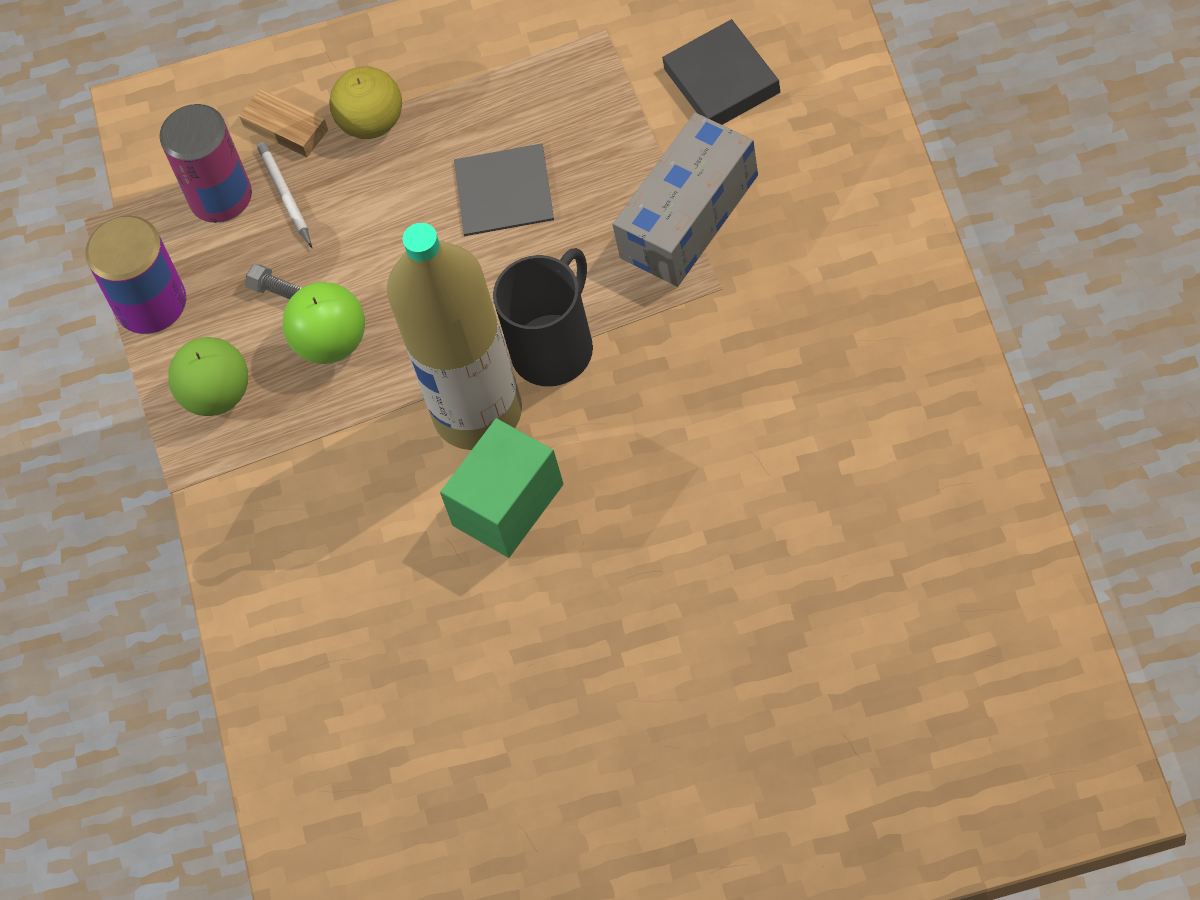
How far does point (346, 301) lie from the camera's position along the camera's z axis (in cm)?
274.8

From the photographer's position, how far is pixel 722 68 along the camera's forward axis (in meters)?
2.873

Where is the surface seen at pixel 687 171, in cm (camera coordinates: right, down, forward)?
(8.5, -27.1, 277.0)

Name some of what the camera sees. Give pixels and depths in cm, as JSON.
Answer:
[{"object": "mug", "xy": [545, 317], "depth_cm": 278.2}, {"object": "can", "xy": [206, 163], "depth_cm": 279.3}]

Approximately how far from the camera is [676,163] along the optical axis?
2.776 meters

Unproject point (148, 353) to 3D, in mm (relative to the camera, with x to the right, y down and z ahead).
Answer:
(-447, -96, 2824)

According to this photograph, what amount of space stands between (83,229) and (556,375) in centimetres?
137.9

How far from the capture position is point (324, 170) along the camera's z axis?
2.902 m

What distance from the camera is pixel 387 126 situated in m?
2.881

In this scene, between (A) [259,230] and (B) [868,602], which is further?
(A) [259,230]

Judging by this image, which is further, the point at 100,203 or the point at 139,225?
the point at 100,203

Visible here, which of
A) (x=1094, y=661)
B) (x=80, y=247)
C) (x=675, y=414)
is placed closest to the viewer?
(x=1094, y=661)

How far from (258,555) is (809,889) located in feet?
2.036

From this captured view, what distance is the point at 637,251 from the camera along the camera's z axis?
2.771 metres

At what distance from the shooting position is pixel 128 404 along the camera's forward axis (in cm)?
377.5

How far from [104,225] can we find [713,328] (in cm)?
59.9

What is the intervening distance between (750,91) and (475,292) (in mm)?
474

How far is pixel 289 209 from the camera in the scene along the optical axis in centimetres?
287.3
